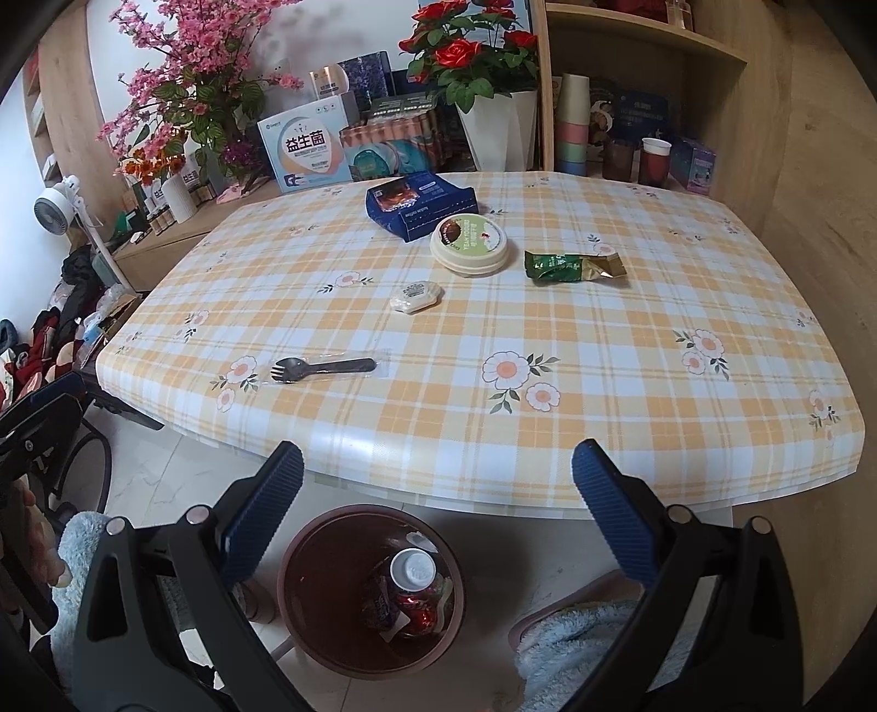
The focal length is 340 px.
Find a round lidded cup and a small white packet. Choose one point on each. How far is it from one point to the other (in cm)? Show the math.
Round lidded cup: at (469, 242), depth ~ 35.4 cm
Small white packet: at (415, 296), depth ~ 33.2 cm
Difference in the image plane ~ 8.5 cm
Depth difference = 35.4 - 33.2 = 2.2 cm
Distance = sqrt(difference in the image plane**2 + depth difference**2) = sqrt(8.5**2 + 2.2**2) = 8.8 cm
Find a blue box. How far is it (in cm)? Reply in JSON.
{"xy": [420, 204], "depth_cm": 41.4}
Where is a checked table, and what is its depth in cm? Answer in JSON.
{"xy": [603, 356], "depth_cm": 26.9}
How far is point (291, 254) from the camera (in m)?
0.471
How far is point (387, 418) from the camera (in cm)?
25.8
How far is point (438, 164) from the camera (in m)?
0.667
